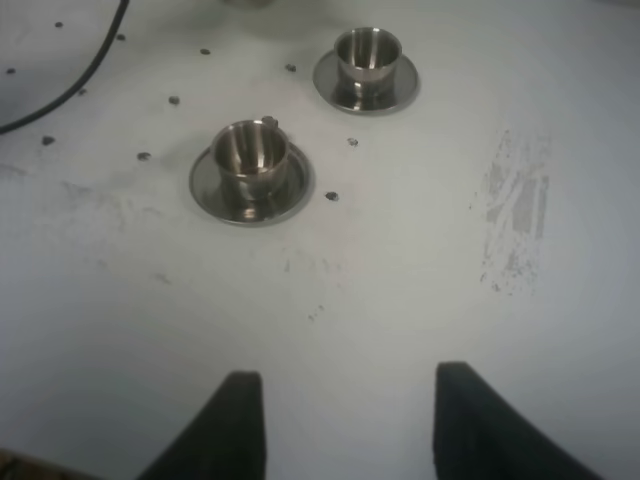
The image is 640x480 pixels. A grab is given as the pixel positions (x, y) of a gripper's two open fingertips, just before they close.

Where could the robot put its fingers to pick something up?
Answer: [[320, 68], [411, 84]]

